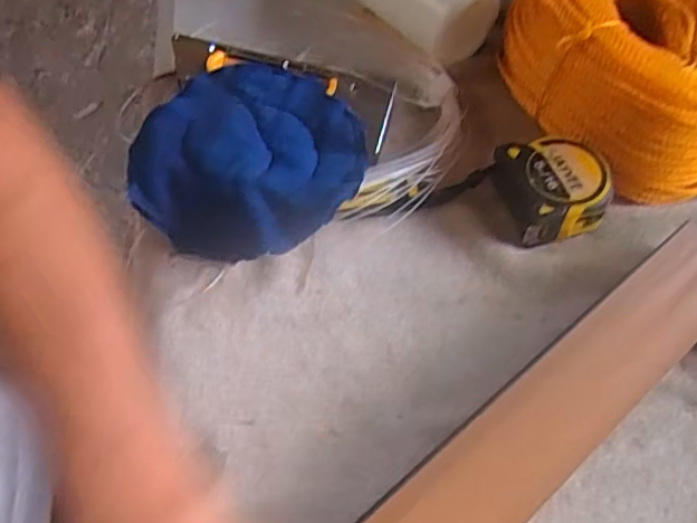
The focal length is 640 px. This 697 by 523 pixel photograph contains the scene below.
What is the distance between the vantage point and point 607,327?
35.4cm

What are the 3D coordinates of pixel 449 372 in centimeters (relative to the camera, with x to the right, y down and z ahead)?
(5.8, 6.4, 36.8)

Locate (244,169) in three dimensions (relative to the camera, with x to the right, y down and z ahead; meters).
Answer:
(-0.065, -0.058, 0.402)

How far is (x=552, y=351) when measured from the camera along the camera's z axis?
34.0cm

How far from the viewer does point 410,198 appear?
42.9 cm

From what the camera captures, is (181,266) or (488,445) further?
(181,266)

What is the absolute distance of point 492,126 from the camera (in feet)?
1.692

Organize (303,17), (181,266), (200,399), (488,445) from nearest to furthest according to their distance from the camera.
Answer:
(488,445) < (200,399) < (181,266) < (303,17)

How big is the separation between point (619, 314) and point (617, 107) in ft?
0.450

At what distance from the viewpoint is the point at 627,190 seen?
1.434ft

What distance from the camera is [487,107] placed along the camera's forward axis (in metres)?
0.513

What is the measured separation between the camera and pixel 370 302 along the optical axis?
0.392 metres

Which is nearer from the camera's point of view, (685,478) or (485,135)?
(685,478)

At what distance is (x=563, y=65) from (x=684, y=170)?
106 millimetres

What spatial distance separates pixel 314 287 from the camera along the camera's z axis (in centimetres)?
39.6

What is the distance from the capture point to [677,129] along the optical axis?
40.4 centimetres

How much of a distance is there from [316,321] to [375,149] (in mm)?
131

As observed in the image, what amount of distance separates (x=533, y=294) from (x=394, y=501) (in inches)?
6.57

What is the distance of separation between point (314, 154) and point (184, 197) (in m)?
0.089

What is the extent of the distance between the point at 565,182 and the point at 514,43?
5.60 inches

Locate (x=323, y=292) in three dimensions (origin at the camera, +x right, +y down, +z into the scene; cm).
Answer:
(-1.5, 1.9, 39.5)

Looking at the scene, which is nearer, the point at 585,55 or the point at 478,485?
the point at 478,485

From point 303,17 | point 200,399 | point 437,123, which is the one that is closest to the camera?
point 200,399
